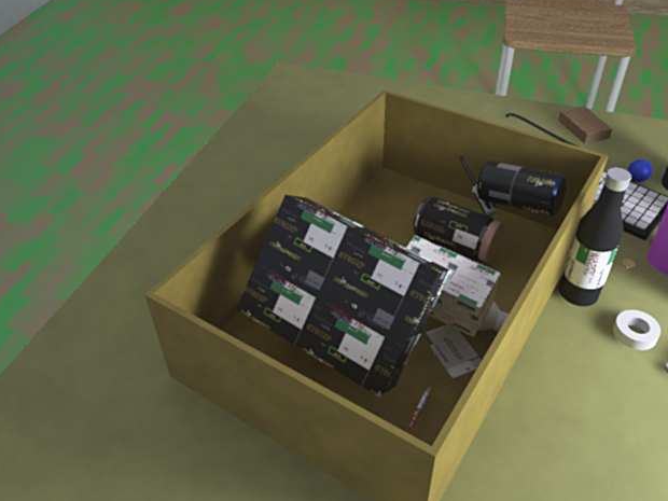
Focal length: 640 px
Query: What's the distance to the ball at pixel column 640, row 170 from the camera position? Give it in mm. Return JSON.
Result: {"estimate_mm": 1191}
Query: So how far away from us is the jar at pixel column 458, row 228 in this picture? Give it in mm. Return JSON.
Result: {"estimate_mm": 1034}
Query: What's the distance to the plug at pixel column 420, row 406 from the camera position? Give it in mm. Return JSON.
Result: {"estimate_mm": 856}
